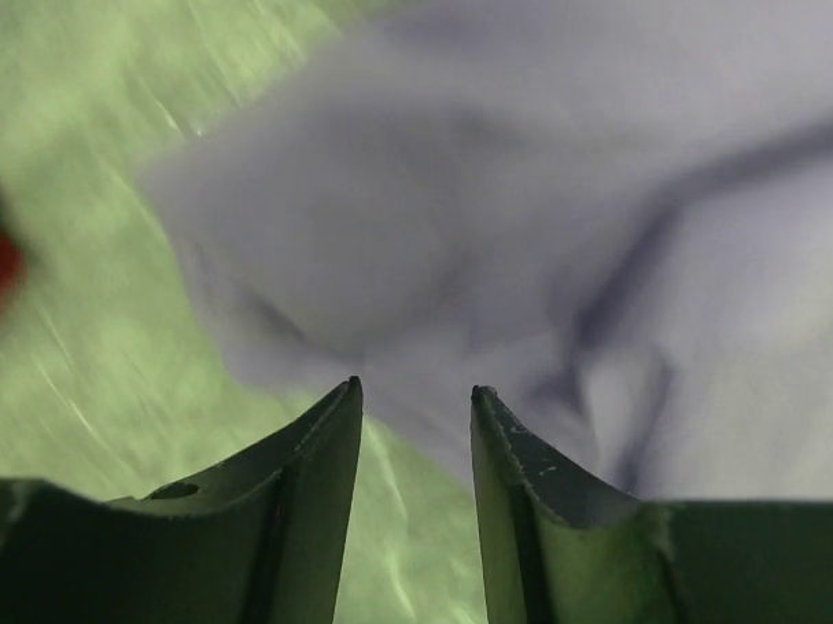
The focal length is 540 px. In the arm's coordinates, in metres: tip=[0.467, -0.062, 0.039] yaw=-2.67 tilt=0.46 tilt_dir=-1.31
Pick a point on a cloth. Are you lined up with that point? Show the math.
Cloth: pixel (596, 209)
Going straight down, the gripper lands at: (411, 359)
Error right in the image ≈ 0.053 m
Error up in the image ≈ 0.047 m
Image right, in the arm's axes = (cos(yaw), sin(yaw)) = (cos(-2.67), sin(-2.67)) = (-0.891, -0.454)
Image up, in the arm's axes = (-sin(yaw), cos(yaw)) = (0.454, -0.891)
Move = error right × image right + error up × image up = 0.053 × (-0.891, -0.454) + 0.047 × (0.454, -0.891) = (-0.026, -0.066) m
Target = tip + move = (0.467, -0.062) + (-0.026, -0.066) = (0.441, -0.128) m
Length of the move = √((-0.026)² + (-0.066)²) = 0.071 m
Lined up (within 0.02 m)? 0.071 ≥ 0.02, so no
